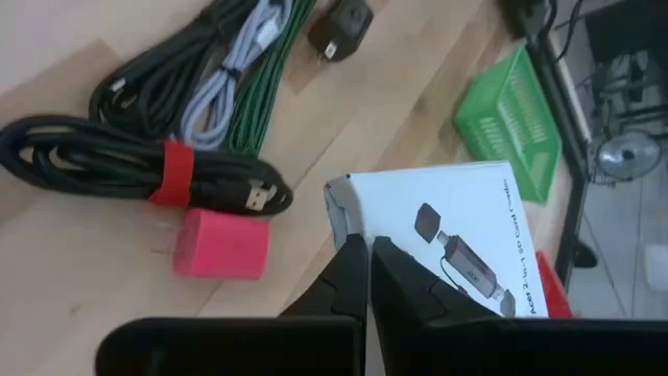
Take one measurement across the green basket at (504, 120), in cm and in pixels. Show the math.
Physical span ≈ 15.7 cm
Opposite edges: (485, 72), (536, 201)
Span in the image = √((536 − 485)² + (201 − 72)²) = 139 px
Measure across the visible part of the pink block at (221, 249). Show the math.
Physical span ≈ 3.2 cm
Opposite edges: (217, 278), (227, 214)
Span in the image = √((227 − 217)² + (278 − 214)²) = 65 px
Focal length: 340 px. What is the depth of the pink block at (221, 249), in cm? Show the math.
Distance = focal length × physical span / span in the image = 340 × 3.2 / 65 = 16.7 cm
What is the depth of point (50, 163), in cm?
14.0
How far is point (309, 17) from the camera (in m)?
0.255
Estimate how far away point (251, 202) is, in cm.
19.4
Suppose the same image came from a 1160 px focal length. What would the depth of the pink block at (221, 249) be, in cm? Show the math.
Distance = focal length × physical span / span in the image = 1160 × 3.2 / 65 = 57.1 cm
